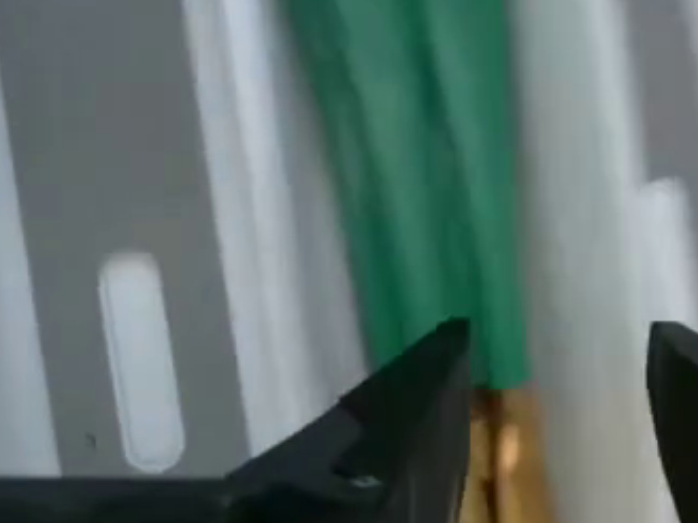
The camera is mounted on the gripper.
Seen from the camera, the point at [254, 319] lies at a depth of 143 millimeters.
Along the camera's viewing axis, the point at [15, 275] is 139 millimeters out.
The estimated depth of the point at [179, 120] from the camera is 141 millimeters.
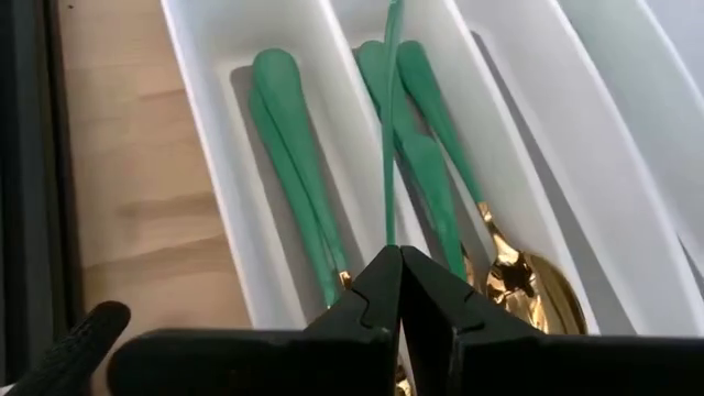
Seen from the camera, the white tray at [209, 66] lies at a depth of 174 millimeters.
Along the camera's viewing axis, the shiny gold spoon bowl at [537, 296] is 142 millimeters out.
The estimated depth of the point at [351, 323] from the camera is 60 millimeters.
